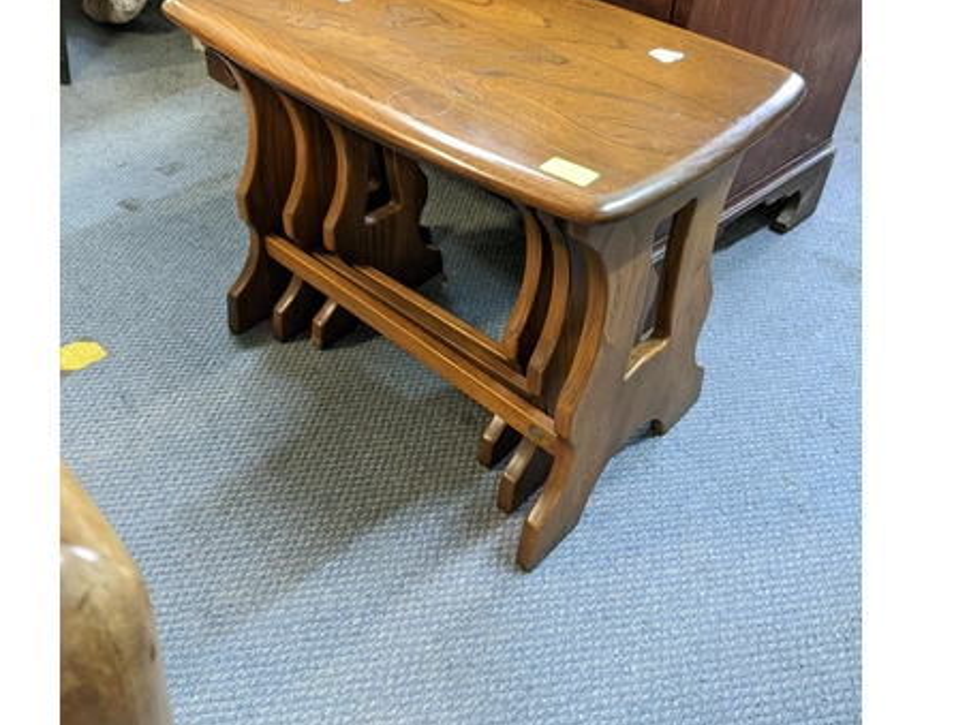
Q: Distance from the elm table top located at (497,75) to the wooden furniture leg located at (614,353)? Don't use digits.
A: twenty-seven centimetres
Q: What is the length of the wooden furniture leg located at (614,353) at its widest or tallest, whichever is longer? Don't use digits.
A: forty-two centimetres
